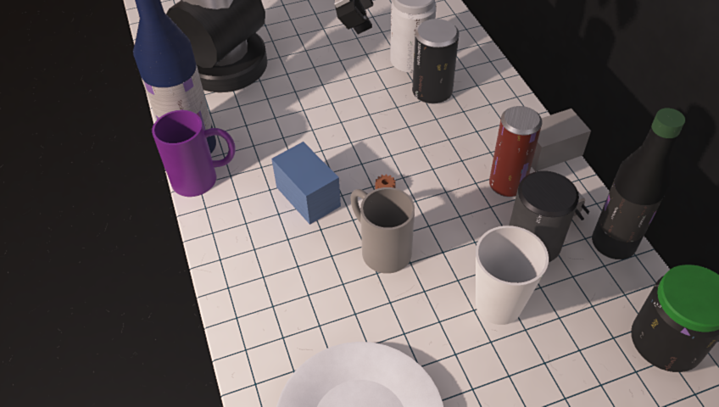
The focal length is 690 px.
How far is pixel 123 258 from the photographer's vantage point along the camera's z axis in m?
1.934

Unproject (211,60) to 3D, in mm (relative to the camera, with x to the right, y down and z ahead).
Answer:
(-232, -224, 1084)

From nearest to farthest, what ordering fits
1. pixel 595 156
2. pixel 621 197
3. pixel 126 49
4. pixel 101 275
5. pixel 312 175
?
1. pixel 621 197
2. pixel 312 175
3. pixel 595 156
4. pixel 101 275
5. pixel 126 49

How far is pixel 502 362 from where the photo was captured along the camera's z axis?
82.7 cm

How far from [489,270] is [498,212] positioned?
5.19 inches

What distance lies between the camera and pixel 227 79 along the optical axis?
1.114 meters

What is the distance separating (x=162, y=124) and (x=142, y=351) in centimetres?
97.3

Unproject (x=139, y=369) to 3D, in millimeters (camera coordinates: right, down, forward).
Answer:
(-548, 413, 1722)

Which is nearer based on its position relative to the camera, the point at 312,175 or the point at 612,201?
the point at 612,201

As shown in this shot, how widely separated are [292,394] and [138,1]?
509mm

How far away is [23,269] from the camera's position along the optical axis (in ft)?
6.294

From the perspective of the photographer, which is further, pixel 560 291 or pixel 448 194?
pixel 448 194

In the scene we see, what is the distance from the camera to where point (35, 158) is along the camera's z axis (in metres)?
2.181

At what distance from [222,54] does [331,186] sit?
30.8 centimetres

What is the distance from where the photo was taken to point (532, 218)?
84.5cm

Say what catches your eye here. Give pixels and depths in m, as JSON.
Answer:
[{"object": "mug", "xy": [383, 242], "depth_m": 0.856}, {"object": "can", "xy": [514, 149], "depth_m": 0.908}, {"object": "cup", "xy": [508, 264], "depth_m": 0.859}, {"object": "bottle", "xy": [638, 189], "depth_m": 0.811}]

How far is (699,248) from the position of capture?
1264 mm

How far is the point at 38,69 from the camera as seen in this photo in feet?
8.050
